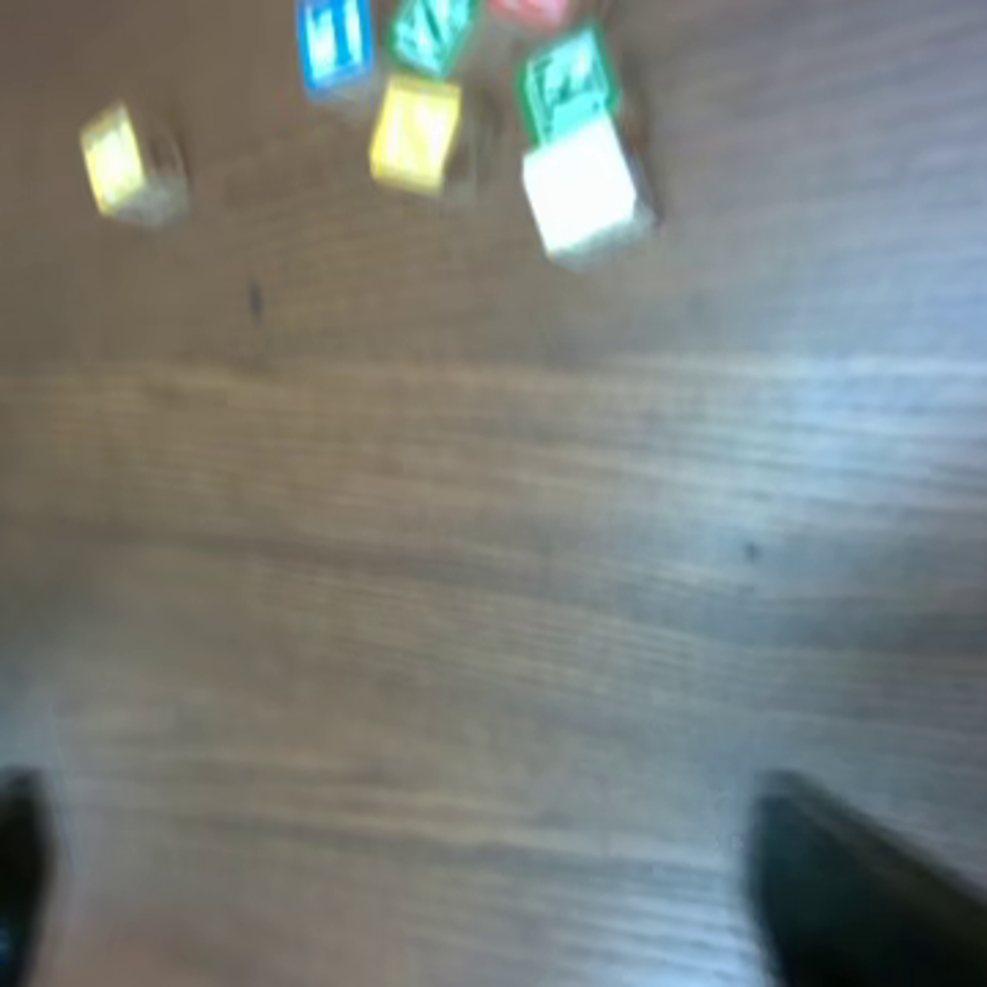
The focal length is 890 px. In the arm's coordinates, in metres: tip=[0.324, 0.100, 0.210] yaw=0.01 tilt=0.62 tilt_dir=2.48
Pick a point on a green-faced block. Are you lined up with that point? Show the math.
Green-faced block: at (571, 94)
Going straight down, the gripper lands at: (732, 567)
Error right in the image: about -0.046 m
Error up in the image: about 0.148 m
Image right, in the arm's axes = (cos(yaw), sin(yaw)) = (cos(0.01), sin(0.01)) = (1.000, 0.010)
Image up, in the arm's axes = (-sin(yaw), cos(yaw)) = (-0.010, 1.000)
Move = error right * image right + error up * image up = -0.046 * (1.000, 0.010) + 0.148 * (-0.010, 1.000) = (-0.047, 0.148) m
Target = tip + move = (0.324, 0.100) + (-0.047, 0.148) = (0.277, 0.248) m
Distance to move = sqrt((-0.047)^2 + 0.148^2) = 0.155 m
Lined up (within 0.02 m)? 0.155 >= 0.02, so no
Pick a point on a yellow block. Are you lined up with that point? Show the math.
Yellow block: at (423, 105)
Going straight down, the gripper lands at: (732, 567)
Error right in the image: about -0.097 m
Error up in the image: about 0.154 m
Image right, in the arm's axes = (cos(yaw), sin(yaw)) = (cos(0.01), sin(0.01)) = (1.000, 0.010)
Image up, in the arm's axes = (-sin(yaw), cos(yaw)) = (-0.010, 1.000)
Move = error right * image right + error up * image up = -0.097 * (1.000, 0.010) + 0.154 * (-0.010, 1.000) = (-0.099, 0.153) m
Target = tip + move = (0.324, 0.100) + (-0.099, 0.153) = (0.225, 0.253) m
Distance to move = sqrt((-0.099)^2 + 0.153^2) = 0.182 m
Lined up (within 0.02 m)? 0.182 >= 0.02, so no
